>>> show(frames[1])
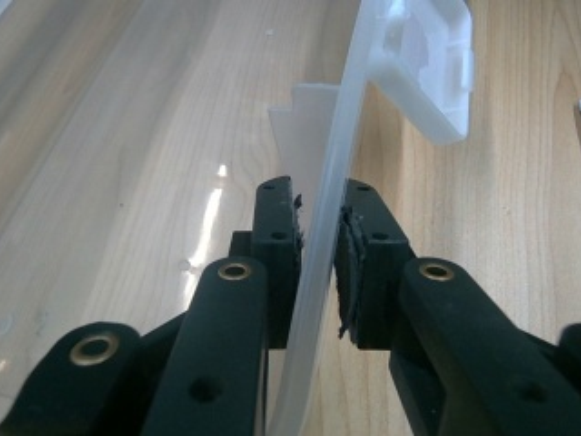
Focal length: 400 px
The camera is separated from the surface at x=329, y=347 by 16.1 centimetres.
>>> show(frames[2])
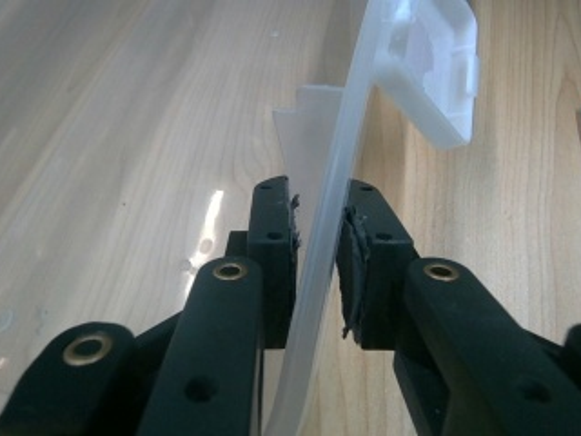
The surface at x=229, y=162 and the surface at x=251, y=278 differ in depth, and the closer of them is the surface at x=251, y=278.
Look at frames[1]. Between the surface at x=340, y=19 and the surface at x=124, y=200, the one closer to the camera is the surface at x=124, y=200.
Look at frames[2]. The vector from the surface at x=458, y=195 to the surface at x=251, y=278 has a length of 14.3 centimetres.
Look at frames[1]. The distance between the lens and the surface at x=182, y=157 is 21.5 centimetres.
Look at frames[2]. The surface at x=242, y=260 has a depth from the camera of 8.0 centimetres.
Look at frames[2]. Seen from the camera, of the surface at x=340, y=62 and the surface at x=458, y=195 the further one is the surface at x=340, y=62.
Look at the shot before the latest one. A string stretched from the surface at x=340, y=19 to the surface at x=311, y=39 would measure 2.5 centimetres.
